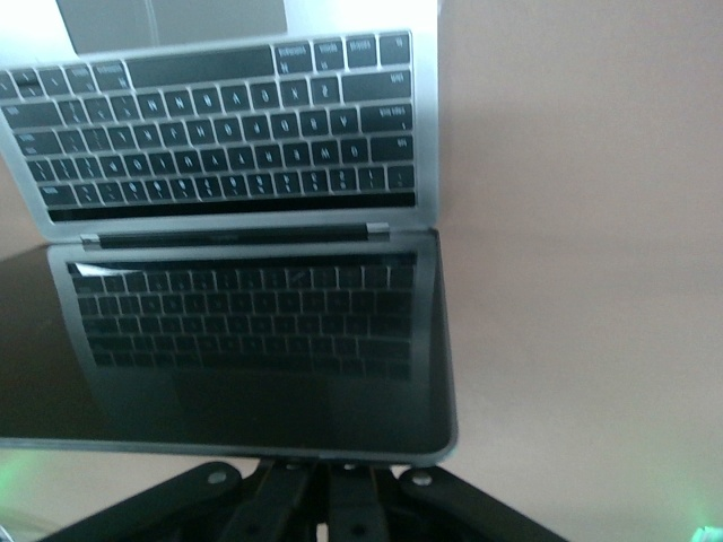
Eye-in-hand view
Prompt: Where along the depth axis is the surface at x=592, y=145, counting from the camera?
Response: It's about 26.6 cm away.

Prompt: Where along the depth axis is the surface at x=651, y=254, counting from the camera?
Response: It's about 29.5 cm away.

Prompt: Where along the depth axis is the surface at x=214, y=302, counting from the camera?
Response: It's about 21.7 cm away.

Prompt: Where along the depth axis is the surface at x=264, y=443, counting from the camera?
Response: It's about 12.1 cm away.

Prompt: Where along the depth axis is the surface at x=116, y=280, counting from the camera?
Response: It's about 25.4 cm away.

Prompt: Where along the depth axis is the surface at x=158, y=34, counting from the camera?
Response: It's about 25.6 cm away.

